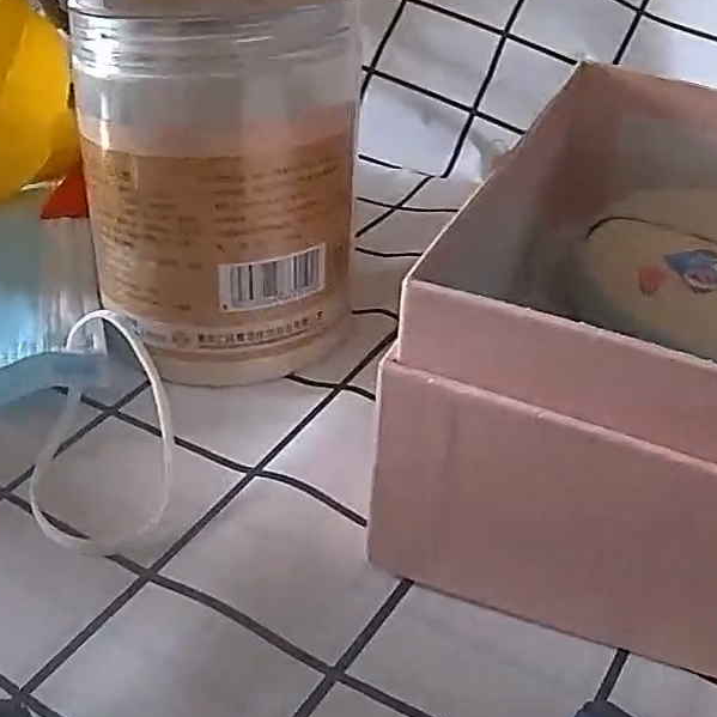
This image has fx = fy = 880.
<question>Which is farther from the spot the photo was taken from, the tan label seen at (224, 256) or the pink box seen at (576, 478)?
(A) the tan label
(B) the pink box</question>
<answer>(A)</answer>
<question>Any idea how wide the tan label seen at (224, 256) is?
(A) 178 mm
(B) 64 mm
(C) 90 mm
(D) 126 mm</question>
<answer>(B)</answer>
